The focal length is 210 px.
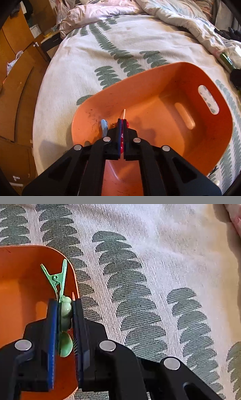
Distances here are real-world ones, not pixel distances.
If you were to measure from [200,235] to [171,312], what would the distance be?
5.35 inches

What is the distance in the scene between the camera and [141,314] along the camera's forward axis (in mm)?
233

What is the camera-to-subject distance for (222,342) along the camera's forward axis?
10.03 inches

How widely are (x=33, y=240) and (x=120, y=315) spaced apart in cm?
15.0

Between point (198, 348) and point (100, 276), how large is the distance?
5.87 inches

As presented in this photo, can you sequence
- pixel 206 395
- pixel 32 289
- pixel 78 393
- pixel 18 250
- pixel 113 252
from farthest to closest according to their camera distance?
pixel 113 252
pixel 32 289
pixel 78 393
pixel 18 250
pixel 206 395

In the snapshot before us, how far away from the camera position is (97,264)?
242mm

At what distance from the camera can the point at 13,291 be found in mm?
223

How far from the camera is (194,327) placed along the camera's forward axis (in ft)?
0.804

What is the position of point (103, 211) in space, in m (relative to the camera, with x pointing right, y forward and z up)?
(-0.019, 0.262, 0.120)

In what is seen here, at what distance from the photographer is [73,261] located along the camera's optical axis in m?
0.240

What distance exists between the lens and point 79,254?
0.800 feet

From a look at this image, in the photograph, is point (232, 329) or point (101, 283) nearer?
point (101, 283)

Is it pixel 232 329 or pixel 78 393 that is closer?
pixel 78 393

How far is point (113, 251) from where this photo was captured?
0.825 feet

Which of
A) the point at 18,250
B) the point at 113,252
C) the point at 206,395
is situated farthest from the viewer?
the point at 113,252

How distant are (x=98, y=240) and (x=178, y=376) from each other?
214 millimetres

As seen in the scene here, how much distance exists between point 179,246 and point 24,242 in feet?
0.703

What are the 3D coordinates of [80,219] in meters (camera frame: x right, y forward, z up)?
(-0.051, 0.259, 0.108)

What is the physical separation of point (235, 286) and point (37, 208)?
0.312 m

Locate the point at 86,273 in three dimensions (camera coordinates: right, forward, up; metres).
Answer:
(-0.039, 0.238, 0.033)

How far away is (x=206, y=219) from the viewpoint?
0.308 meters

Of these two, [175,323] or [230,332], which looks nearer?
[175,323]
